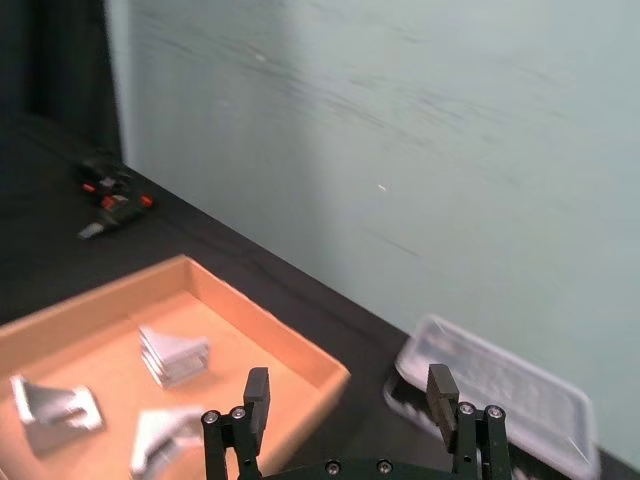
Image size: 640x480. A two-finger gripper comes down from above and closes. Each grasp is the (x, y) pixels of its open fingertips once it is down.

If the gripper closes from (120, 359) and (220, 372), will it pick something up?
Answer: Yes

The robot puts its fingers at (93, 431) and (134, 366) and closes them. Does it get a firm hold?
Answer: No

